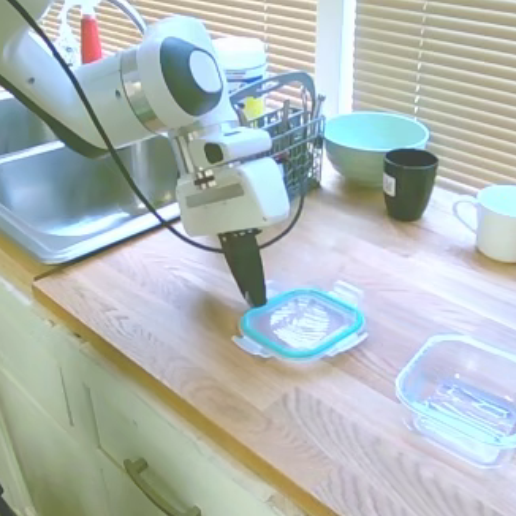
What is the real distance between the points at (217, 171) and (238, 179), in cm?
2.6
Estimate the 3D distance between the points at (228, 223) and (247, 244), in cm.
3.5
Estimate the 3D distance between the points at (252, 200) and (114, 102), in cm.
17.6
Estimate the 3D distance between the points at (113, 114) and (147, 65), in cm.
6.4
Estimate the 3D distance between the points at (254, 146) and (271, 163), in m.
0.027
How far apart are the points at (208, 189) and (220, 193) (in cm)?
2.7
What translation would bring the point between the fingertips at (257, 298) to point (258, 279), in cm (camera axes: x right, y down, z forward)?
0.2, -2.5, -1.2
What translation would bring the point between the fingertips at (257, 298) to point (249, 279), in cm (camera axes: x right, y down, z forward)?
-0.9, -2.5, -2.1
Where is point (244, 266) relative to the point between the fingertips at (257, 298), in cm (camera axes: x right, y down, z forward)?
-1.5, -4.1, -2.3
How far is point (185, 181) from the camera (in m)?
0.793
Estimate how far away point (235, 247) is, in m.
0.763
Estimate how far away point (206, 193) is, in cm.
76.6
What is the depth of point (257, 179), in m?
0.676
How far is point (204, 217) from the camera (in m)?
0.783
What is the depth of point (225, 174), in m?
0.701
